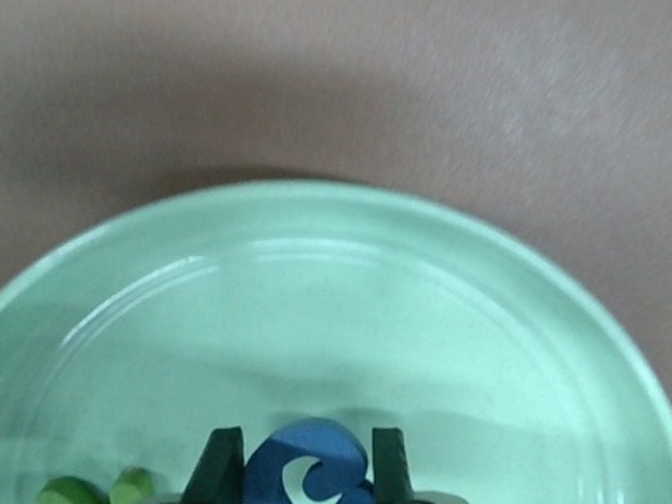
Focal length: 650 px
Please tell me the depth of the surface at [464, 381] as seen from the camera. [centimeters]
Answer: 17.0 cm.
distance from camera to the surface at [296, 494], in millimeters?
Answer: 154 mm.
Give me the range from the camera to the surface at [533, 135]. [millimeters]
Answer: 161 mm.
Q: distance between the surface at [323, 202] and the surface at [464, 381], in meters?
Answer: 0.064 m.
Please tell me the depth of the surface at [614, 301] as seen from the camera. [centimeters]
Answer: 17.1 cm.
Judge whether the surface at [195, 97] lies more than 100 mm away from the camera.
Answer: Yes.
